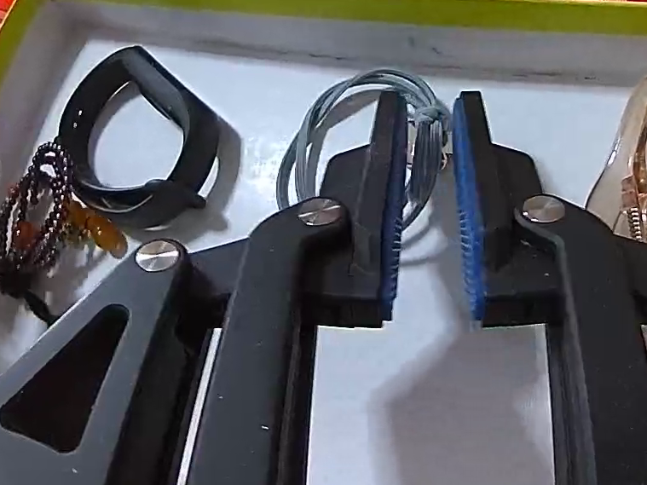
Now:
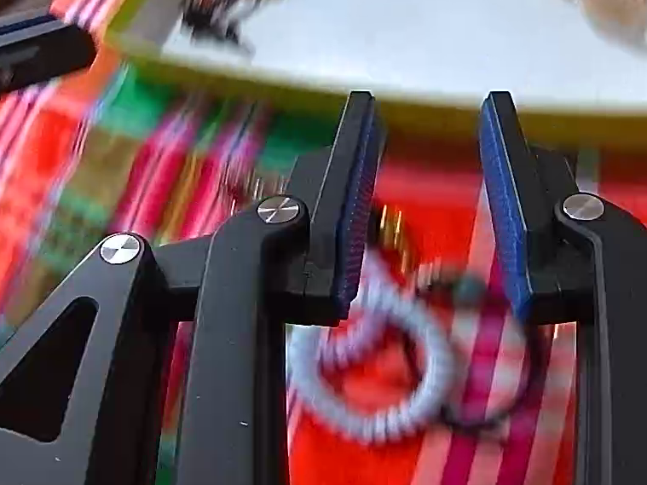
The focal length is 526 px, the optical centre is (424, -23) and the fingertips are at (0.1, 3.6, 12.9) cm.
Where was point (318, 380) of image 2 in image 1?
out of view
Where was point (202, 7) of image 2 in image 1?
[17, 251]
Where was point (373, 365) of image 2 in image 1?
out of view
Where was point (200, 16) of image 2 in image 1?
[15, 274]
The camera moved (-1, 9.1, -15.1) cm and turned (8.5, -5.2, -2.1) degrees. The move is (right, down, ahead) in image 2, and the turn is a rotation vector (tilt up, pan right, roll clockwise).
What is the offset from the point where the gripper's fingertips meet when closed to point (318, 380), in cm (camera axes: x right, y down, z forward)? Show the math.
In image 1: out of view, so can't triangulate
Depth ≈ 13.0 cm
Right of the camera ≈ -3.4 cm
Down from the camera ≈ 13.0 cm
From the fingertips = (right, down, depth) - fingertips = (-3.4, 13.0, 13.0) - (0.1, 3.6, 12.9) = (-3.5, 9.4, 0.1) cm
Would closing now pinch that exact spot? no
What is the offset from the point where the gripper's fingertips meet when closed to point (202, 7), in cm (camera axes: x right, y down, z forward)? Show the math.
In image 1: (17, 251)
Lens distortion: too large to triangulate
Depth ≈ 27.0 cm
Right of the camera ≈ -12.2 cm
Down from the camera ≈ 1.6 cm
From the fingertips = (right, down, depth) - fingertips = (-12.2, 1.6, 27.0) - (0.1, 3.6, 12.9) = (-12.3, -2.0, 14.1) cm
Would closing now pinch that exact spot? no
